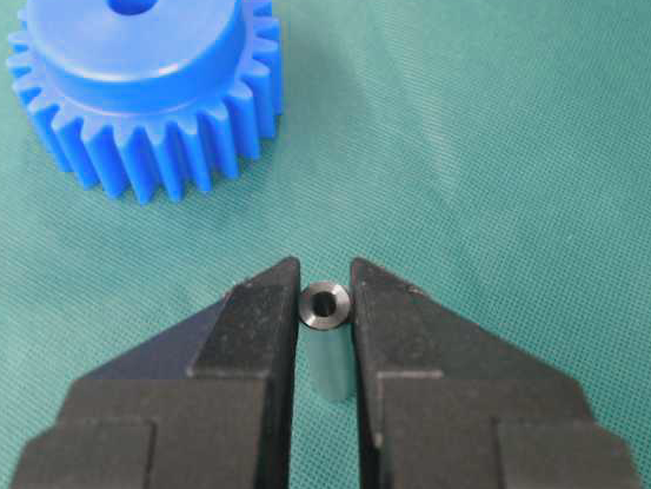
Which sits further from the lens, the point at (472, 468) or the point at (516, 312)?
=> Probably the point at (516, 312).
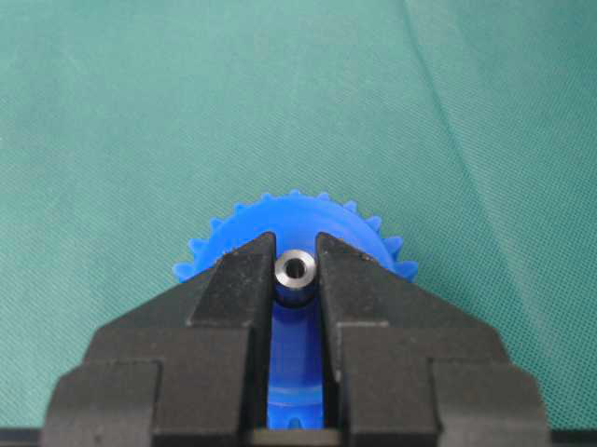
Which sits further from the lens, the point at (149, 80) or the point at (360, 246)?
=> Probably the point at (149, 80).
